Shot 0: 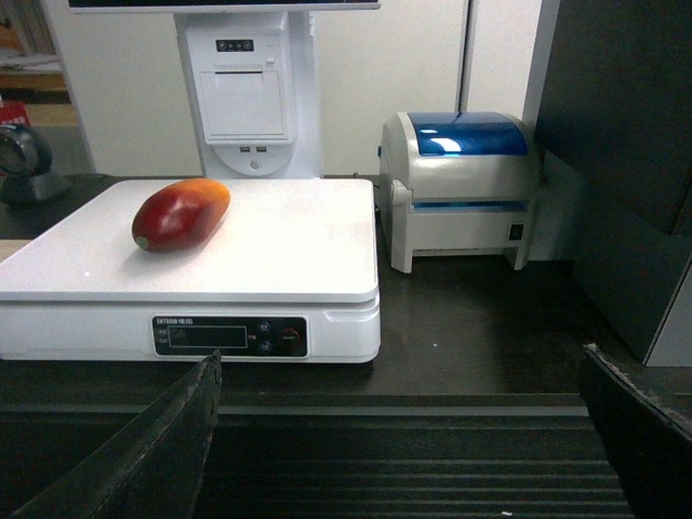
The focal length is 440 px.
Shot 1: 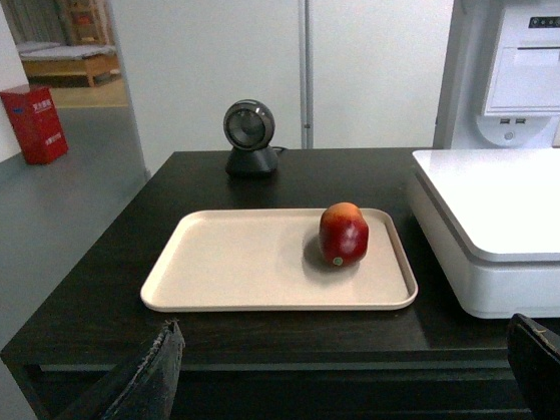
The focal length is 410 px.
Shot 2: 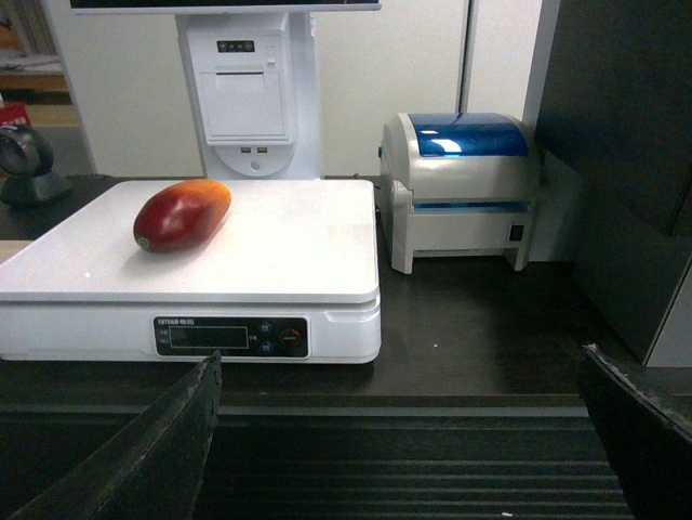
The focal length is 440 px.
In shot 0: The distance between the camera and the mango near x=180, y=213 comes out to 15.3 inches.
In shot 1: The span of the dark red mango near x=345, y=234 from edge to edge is 2.3 inches.
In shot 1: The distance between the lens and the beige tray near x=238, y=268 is 19.7 inches.
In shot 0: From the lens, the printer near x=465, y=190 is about 19.6 inches away.
